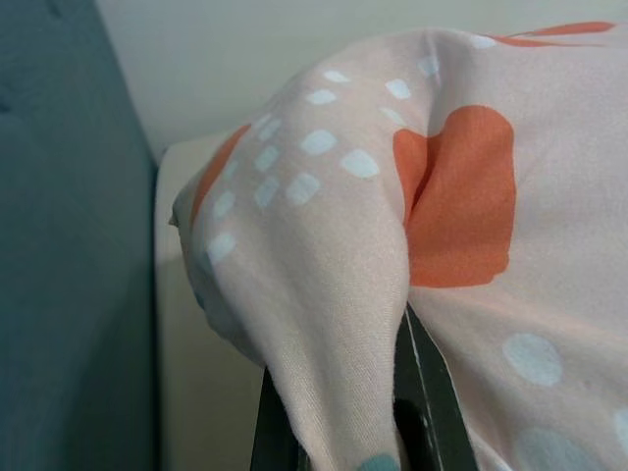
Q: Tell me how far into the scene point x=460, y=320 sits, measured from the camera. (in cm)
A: Around 8.6 centimetres.
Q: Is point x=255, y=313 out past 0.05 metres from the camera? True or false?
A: True.
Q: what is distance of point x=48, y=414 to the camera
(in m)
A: Around 0.249 metres.
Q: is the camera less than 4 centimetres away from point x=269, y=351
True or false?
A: False.
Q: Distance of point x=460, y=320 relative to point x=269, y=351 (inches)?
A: roughly 1.7 inches
